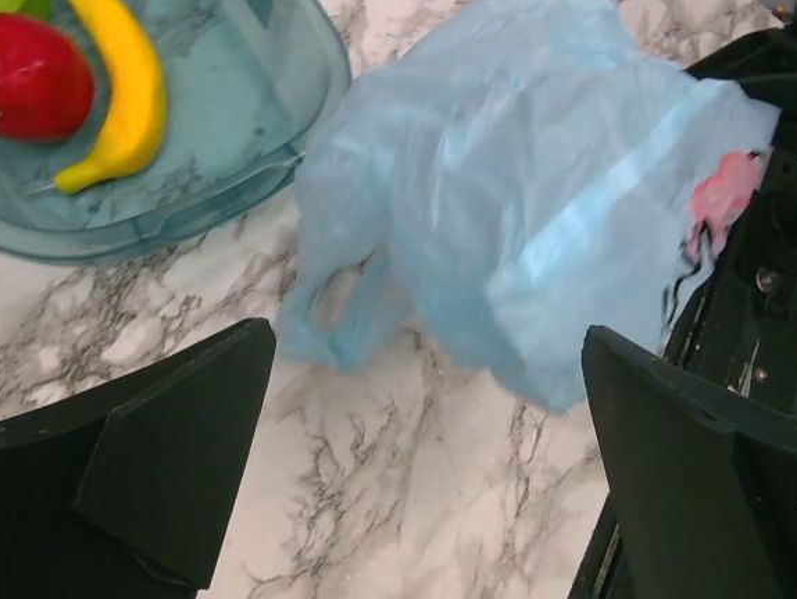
Would the banana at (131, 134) be on the left or right hand side of a person looking over the camera's shoulder?
(1) right
(2) left

2

Suppose the planner mirrors the frame horizontally. Which side, right or left, holds the banana?
(1) left
(2) right

2

